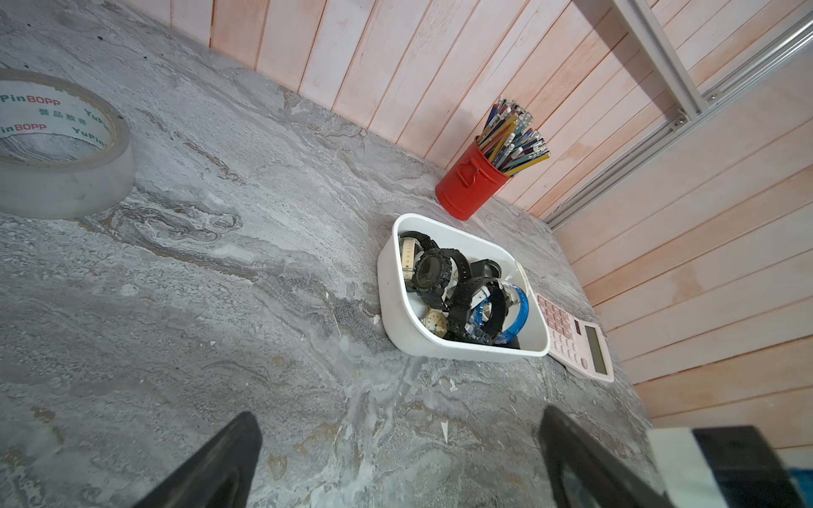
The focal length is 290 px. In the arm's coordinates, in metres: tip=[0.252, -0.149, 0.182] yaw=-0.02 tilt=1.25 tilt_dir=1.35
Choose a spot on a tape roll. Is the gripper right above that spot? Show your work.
Tape roll: at (66, 189)
Where the gripper would land: (274, 478)
Error right in the picture ≈ -0.192 m
Error up in the picture ≈ 0.142 m
Picture right, in the arm's axes = (cos(yaw), sin(yaw)) = (cos(-0.02), sin(-0.02)) = (1.000, -0.020)
Picture up, in the arm's axes = (-sin(yaw), cos(yaw)) = (0.020, 1.000)
Move = error right × picture right + error up × picture up = -0.192 × (1.000, -0.020) + 0.142 × (0.020, 1.000) = (-0.189, 0.146) m
Goal = tip + move = (0.252, -0.149) + (-0.189, 0.146) = (0.063, -0.003) m
Distance to move = √((-0.189)² + 0.146²) = 0.239 m
Lined up (within 0.02 m)? 0.239 ≥ 0.02, so no
